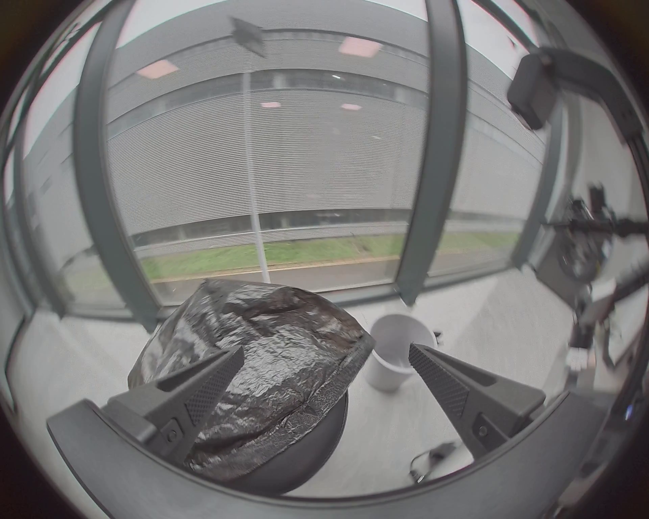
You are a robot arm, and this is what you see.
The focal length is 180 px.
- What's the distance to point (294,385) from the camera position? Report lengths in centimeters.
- 19.0 centimeters.
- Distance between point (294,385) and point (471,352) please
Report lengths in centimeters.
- 88.1 centimeters.
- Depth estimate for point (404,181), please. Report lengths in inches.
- 26.7 inches.
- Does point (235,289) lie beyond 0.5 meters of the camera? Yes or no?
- No.
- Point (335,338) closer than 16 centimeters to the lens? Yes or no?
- No.
